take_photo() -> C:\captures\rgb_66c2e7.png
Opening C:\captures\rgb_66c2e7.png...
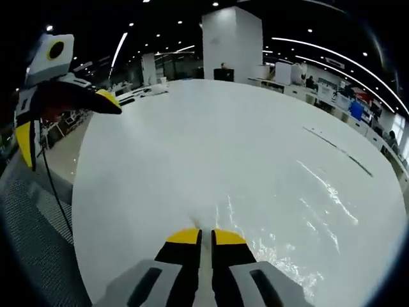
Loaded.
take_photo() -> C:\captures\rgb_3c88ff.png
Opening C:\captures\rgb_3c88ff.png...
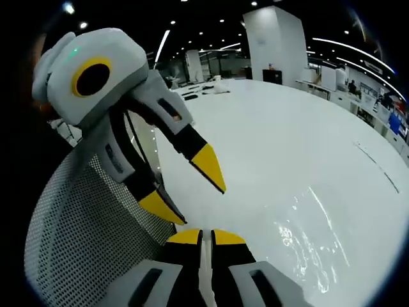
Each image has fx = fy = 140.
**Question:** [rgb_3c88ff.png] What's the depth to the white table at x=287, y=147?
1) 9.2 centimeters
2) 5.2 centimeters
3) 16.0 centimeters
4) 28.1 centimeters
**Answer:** 4

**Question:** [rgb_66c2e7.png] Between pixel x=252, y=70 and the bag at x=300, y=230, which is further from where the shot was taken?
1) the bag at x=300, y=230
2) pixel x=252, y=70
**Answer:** 2

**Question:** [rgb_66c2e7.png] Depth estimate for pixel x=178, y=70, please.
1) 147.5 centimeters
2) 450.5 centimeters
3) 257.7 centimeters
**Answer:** 2

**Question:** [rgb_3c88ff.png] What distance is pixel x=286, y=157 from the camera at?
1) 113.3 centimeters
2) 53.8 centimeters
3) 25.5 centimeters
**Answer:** 3

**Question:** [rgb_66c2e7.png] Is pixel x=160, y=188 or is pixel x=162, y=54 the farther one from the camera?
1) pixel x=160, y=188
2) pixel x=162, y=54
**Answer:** 2

